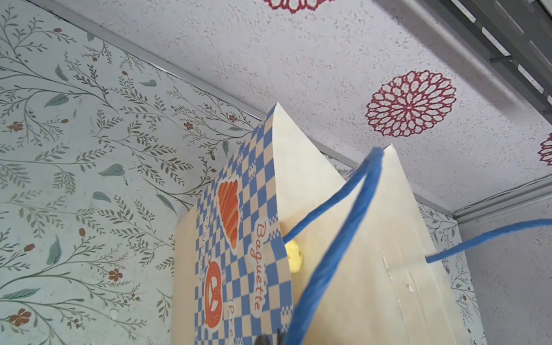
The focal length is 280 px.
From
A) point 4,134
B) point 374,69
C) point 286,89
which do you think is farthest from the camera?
point 286,89

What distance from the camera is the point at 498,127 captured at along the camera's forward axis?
60.1 centimetres

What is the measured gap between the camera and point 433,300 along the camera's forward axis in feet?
0.670

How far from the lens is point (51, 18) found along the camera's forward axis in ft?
1.444

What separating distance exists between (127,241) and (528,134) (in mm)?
794

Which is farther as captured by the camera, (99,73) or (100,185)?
(99,73)

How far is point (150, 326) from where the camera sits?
329mm

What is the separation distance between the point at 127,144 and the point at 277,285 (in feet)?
1.136

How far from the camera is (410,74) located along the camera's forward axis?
0.522m

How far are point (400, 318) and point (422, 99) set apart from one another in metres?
0.460

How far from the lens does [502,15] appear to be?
35.0 centimetres

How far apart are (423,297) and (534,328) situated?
28.26 inches

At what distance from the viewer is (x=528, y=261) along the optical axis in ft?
2.313

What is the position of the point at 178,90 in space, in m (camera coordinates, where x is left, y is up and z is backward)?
(0.172, 0.132, -0.502)

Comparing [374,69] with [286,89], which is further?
[286,89]

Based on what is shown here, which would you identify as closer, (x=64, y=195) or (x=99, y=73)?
(x=64, y=195)

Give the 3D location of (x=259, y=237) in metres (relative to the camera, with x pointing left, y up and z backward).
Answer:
(0.012, -0.043, -0.193)

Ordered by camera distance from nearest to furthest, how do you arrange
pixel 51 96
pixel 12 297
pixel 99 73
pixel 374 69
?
pixel 12 297, pixel 51 96, pixel 99 73, pixel 374 69

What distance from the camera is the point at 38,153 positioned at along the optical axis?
0.352m

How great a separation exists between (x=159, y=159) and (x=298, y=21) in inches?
11.86

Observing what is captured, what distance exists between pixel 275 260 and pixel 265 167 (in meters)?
0.063

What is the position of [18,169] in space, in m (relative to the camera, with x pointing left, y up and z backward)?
(0.306, 0.003, -0.334)

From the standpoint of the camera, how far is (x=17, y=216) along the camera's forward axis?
313 millimetres
